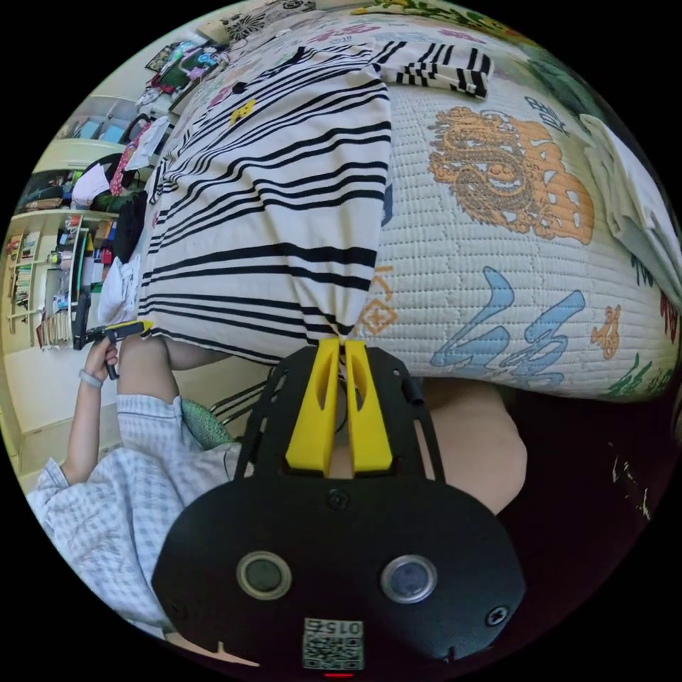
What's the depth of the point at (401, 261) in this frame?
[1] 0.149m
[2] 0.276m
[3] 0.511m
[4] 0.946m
1
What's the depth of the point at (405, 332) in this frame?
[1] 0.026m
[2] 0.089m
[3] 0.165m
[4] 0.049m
3
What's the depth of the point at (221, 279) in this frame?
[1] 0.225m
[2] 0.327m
1
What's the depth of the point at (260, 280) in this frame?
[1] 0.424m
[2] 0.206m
2
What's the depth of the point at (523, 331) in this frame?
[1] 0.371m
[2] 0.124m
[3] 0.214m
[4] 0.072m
2
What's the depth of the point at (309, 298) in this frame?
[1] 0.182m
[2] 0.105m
1
